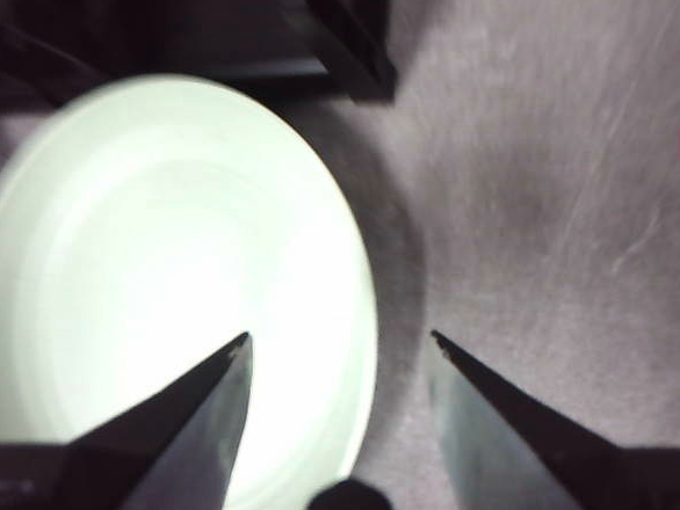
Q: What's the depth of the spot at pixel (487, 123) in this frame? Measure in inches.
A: 7.4in
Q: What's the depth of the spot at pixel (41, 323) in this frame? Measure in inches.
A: 10.4in
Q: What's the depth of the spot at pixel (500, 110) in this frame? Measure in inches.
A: 7.3in
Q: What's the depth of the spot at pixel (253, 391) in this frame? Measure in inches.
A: 8.5in
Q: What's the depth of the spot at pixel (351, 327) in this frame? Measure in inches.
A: 7.9in
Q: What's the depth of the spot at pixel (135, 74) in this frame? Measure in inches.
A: 9.0in
